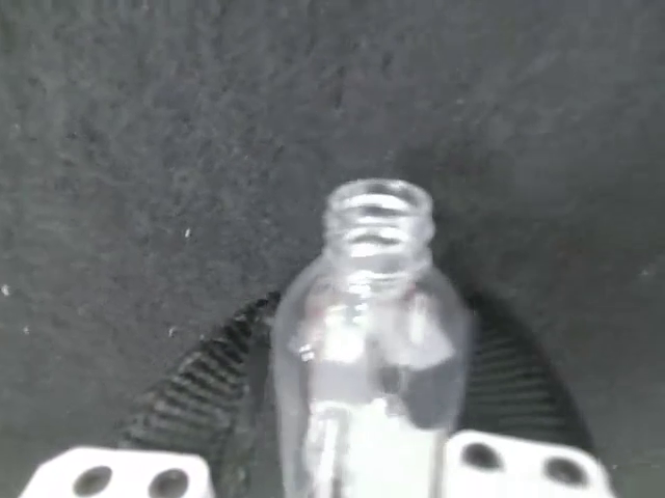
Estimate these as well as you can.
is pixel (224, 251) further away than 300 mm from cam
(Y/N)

N

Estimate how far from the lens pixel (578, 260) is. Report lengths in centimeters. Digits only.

10.8

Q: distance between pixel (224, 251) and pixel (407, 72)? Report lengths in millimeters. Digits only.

60

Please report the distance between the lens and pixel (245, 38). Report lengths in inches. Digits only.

3.7

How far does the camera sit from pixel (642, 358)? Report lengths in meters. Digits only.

0.118

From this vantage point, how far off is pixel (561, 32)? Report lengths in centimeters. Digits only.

8.6

